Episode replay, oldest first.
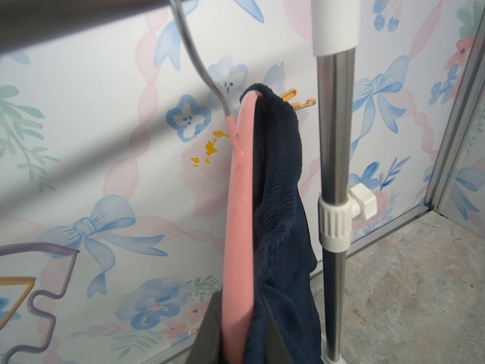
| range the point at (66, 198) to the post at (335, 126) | 35.4 cm. |
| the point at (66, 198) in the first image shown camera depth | 29.2 cm. |
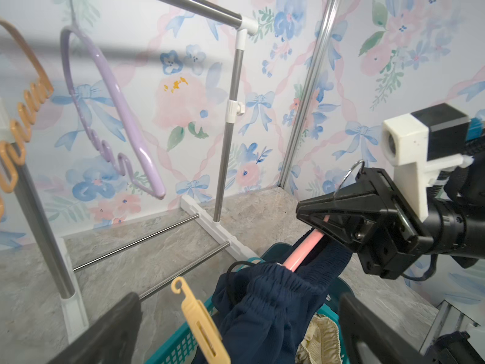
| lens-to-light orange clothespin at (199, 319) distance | 16.1 cm. |
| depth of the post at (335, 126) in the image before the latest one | 12.6 cm. |
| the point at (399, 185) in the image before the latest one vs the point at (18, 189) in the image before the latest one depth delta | 29.0 cm. |
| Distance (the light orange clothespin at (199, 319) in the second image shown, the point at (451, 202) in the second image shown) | 26.9 cm. |
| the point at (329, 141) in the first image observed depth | 13.2 cm. |
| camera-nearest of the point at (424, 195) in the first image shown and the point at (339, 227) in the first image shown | The point at (339, 227) in the first image shown. |
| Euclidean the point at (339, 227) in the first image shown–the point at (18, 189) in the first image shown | 38.8 cm. |
